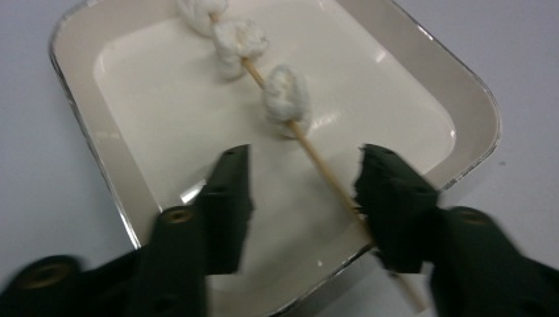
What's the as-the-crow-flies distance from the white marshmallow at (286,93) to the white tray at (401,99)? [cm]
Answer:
6.4 cm
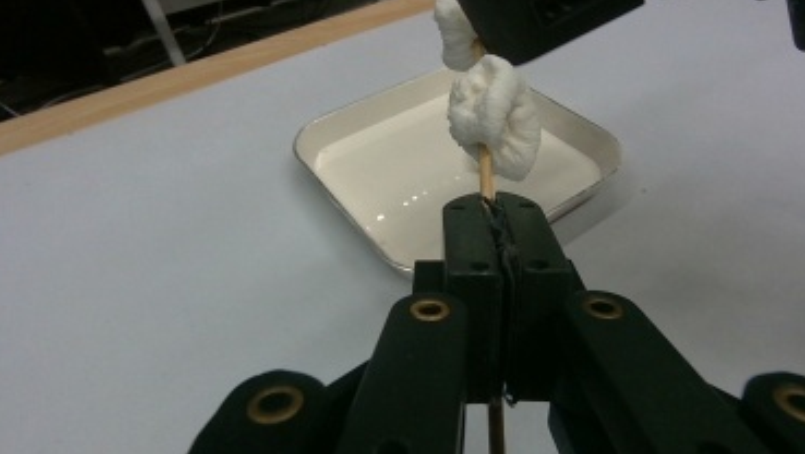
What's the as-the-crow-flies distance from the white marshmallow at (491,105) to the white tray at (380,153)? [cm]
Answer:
21.2 cm
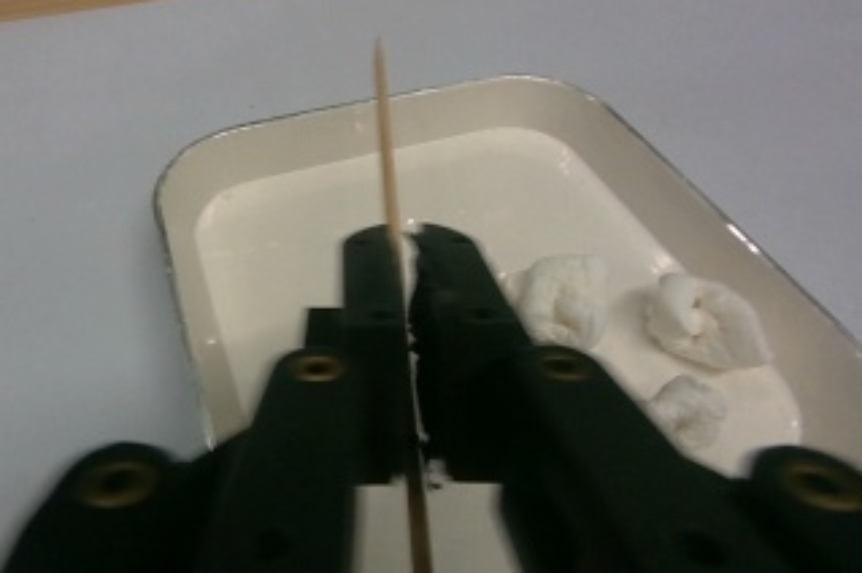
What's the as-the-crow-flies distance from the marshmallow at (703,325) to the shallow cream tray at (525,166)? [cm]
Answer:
7.7 cm
